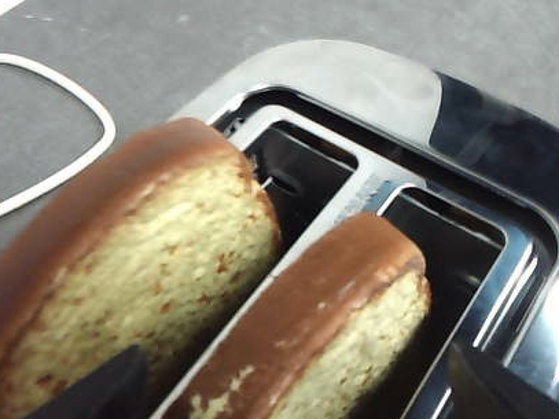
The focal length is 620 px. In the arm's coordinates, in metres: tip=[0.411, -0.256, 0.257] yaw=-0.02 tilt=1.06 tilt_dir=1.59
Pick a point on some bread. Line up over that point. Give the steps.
Bread: at (290, 408)
Going straight down, the gripper lands at: (306, 366)
Gap right in the picture ≈ -0.004 m
Gap up in the picture ≈ -0.006 m
Picture right, in the arm's axes = (cos(yaw), sin(yaw)) = (cos(-0.02), sin(-0.02)) = (1.000, -0.020)
Picture up, in the arm's axes = (-sin(yaw), cos(yaw)) = (0.020, 1.000)
Move = gap right × picture right + gap up × picture up = -0.004 × (1.000, -0.020) + (-0.006) × (0.020, 1.000) = (-0.004, -0.006) m
Target = tip + move = (0.411, -0.256) + (-0.004, -0.006) = (0.407, -0.262) m
Length of the move = √((-0.004)² + (-0.006)²) = 0.007 m
Lined up before moving (within 0.02 m)? 0.007 < 0.02, so yes
